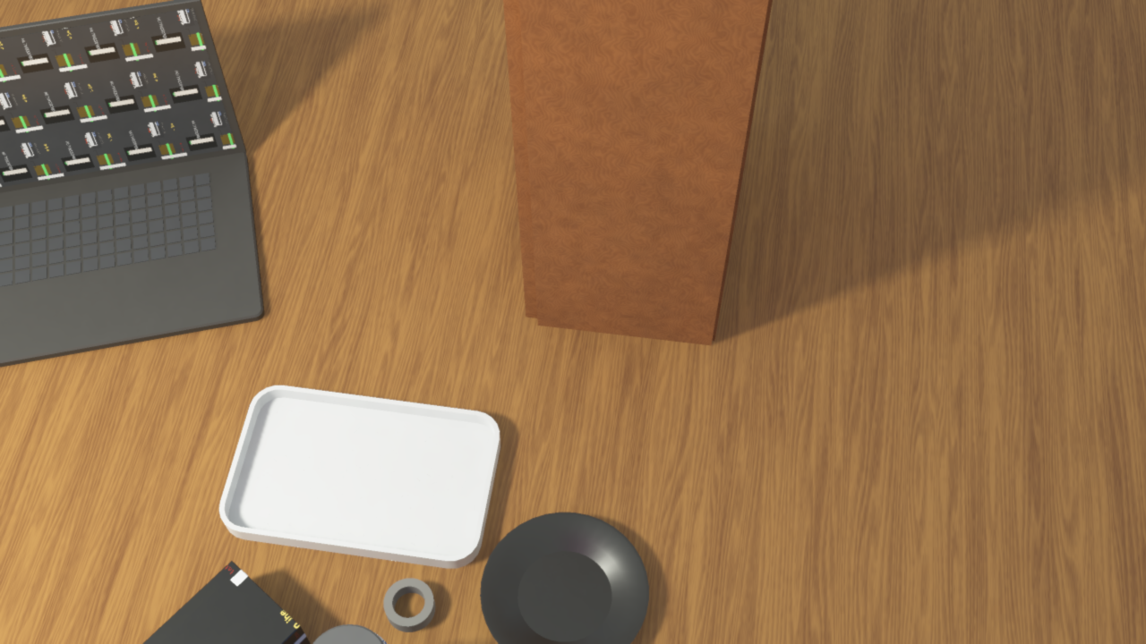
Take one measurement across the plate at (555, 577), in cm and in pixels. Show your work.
True span ≈ 16.3 cm
Edge pixels: (482, 577), (646, 577)
Span in the image = 646 - 482 = 164 px
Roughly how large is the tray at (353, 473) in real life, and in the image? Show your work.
True span ≈ 27.4 cm
Edge pixels: (233, 457), (490, 493)
Span in the image = sqrt((490 - 233)^2 + (493 - 457)^2) = 260 px
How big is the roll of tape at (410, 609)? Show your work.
True span ≈ 5.2 cm
Edge pixels: (401, 579), (417, 629)
Span in the image = sqrt((417 - 401)^2 + (629 - 579)^2) = 52 px
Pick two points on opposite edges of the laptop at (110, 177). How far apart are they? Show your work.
True span ≈ 35.6 cm
Edge pixels: (85, 14), (136, 341)
Span in the image = sqrt((136 - 85)^2 + (341 - 14)^2) = 331 px
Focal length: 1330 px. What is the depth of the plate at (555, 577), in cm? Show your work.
Distance from the camera = focal length * true span / span in the image = 1330 * 16.3 / 164 = 132.2 cm
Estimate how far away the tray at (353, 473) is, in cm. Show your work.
Distance from the camera = focal length * true span / span in the image = 1330 * 27.4 / 260 = 140.2 cm
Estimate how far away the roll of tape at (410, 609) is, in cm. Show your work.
Distance from the camera = focal length * true span / span in the image = 1330 * 5.2 / 52 = 133.0 cm
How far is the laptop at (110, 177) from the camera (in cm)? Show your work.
Distance from the camera = focal length * true span / span in the image = 1330 * 35.6 / 331 = 143.0 cm
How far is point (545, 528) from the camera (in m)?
1.348
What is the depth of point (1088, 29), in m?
1.707
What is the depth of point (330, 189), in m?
1.586
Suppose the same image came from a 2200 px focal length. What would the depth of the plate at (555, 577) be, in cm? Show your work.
Distance from the camera = focal length * true span / span in the image = 2200 * 16.3 / 164 = 218.7 cm
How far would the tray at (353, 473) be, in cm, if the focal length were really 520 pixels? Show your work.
Distance from the camera = focal length * true span / span in the image = 520 * 27.4 / 260 = 54.8 cm
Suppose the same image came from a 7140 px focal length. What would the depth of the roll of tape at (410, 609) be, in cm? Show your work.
Distance from the camera = focal length * true span / span in the image = 7140 * 5.2 / 52 = 714.0 cm
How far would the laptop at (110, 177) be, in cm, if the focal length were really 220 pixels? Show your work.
Distance from the camera = focal length * true span / span in the image = 220 * 35.6 / 331 = 23.7 cm
